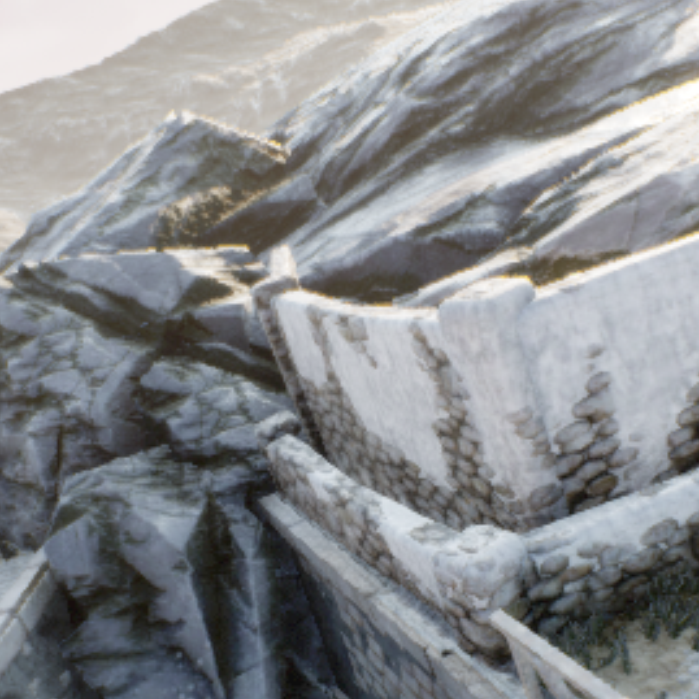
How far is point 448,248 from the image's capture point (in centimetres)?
1614

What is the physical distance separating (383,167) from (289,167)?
4.28 meters

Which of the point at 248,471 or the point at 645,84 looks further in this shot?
the point at 645,84

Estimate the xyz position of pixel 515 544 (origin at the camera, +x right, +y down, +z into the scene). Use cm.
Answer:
(151, 180, 740)

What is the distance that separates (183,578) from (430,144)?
497 inches

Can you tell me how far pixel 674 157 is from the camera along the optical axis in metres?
12.4

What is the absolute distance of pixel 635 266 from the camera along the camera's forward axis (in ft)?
25.5

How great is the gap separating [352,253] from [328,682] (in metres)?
8.62

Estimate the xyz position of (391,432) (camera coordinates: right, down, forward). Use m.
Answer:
(0.52, 1.09, 10.42)

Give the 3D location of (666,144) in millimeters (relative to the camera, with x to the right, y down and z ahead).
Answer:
(4854, -3058, 13224)

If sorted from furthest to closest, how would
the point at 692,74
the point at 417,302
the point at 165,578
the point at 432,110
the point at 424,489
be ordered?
the point at 432,110, the point at 692,74, the point at 417,302, the point at 165,578, the point at 424,489

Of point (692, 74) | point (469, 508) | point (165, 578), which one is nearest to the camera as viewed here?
point (469, 508)

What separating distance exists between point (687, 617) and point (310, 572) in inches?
263

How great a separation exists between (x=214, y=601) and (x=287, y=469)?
2.76m

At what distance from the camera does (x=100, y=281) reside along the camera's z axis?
53.5 feet

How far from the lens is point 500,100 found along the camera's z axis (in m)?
21.0

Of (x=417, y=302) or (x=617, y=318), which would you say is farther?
(x=417, y=302)

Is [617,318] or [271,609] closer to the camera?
[617,318]

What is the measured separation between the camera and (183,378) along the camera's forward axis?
15.0 meters

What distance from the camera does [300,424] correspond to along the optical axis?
13180 mm

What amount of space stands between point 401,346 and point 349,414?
2.83 m

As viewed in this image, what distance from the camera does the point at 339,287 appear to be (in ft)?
57.8

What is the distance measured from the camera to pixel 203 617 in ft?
41.9
